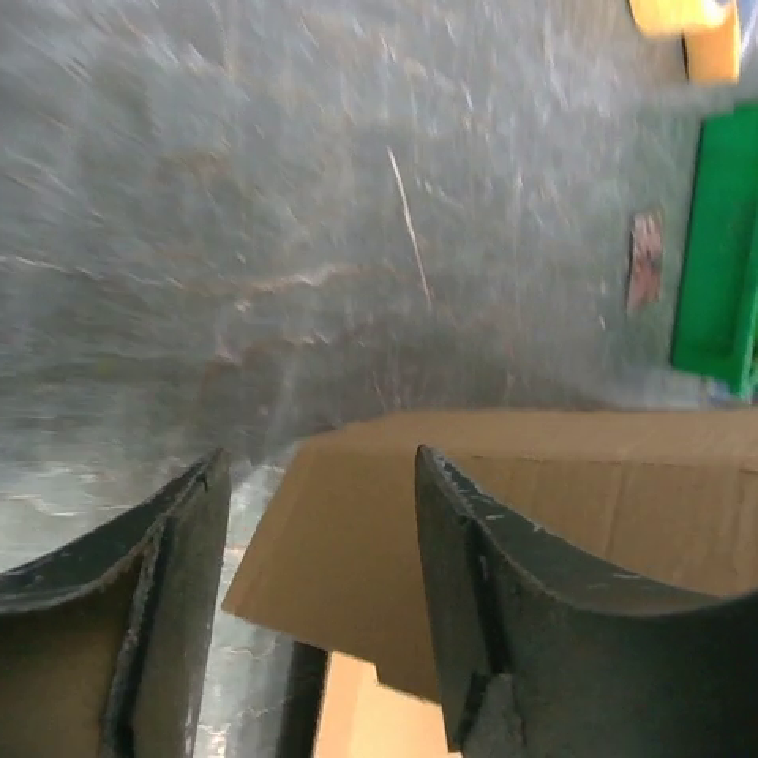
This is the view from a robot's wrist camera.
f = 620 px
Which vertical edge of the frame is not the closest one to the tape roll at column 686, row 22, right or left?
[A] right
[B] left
[B]
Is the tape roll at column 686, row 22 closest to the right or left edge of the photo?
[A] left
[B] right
[B]
